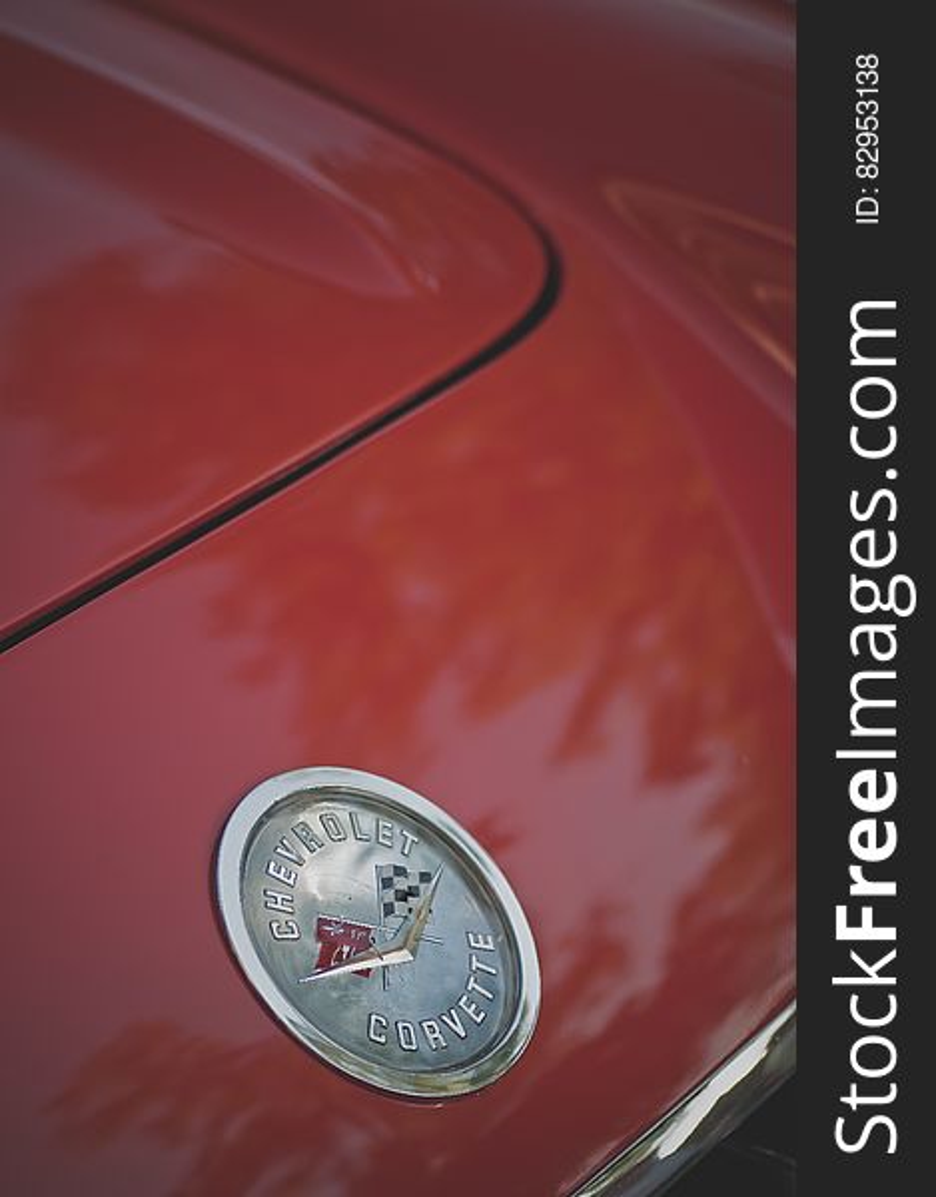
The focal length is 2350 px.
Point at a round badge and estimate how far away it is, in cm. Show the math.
Pixel: (378, 932)
Endpoints: (250, 793), (505, 1068)
Span in the image = sqrt((505 - 250)^2 + (1068 - 793)^2) = 375 px
Actual span ≈ 10.3 cm
Distance from the camera = focal length * actual span / span in the image = 2350 * 10.3 / 375 = 64.5 cm
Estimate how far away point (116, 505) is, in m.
0.689
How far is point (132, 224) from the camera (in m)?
0.745
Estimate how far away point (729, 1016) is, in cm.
66.7
